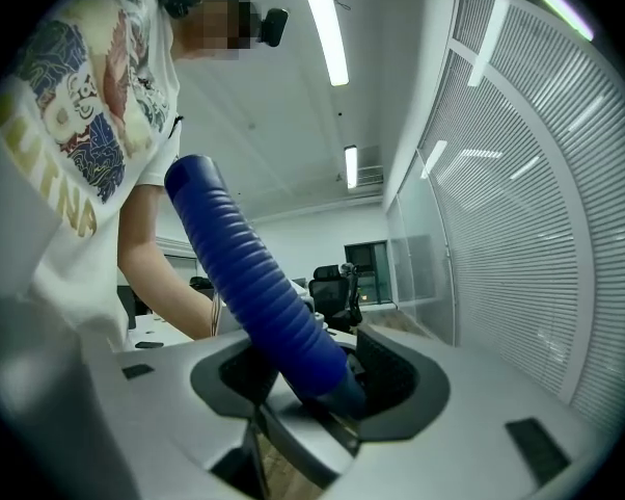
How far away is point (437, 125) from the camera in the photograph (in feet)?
3.165

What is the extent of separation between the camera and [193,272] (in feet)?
13.519

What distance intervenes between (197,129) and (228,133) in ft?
1.857

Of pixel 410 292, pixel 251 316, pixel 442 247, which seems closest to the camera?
pixel 251 316

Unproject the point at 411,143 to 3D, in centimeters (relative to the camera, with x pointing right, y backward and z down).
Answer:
(127.0, -157.6, -137.0)

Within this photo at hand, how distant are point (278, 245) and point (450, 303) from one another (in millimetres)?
4310

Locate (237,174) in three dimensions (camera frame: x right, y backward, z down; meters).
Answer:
(-1.832, -3.385, -1.831)

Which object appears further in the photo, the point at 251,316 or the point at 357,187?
the point at 357,187

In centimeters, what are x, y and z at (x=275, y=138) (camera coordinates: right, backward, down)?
(-72.5, -262.3, -214.7)

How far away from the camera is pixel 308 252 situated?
4.524 metres

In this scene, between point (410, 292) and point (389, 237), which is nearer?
point (410, 292)

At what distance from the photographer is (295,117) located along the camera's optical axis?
2.227 meters

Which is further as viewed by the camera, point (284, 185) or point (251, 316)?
point (284, 185)

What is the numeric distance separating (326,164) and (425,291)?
3383 mm

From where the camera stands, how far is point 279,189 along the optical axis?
4.294 meters

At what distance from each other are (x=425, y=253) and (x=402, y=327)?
4.818 feet

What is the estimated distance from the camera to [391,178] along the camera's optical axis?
274.2 centimetres

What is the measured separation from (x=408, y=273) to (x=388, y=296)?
5.703 ft

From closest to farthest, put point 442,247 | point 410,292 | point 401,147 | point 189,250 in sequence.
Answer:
point 442,247
point 401,147
point 410,292
point 189,250

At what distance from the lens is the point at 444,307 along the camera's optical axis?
140.7cm

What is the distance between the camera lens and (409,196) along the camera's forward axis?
83.98 inches

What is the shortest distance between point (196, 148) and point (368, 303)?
5599 millimetres

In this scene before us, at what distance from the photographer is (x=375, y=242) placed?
422.1cm
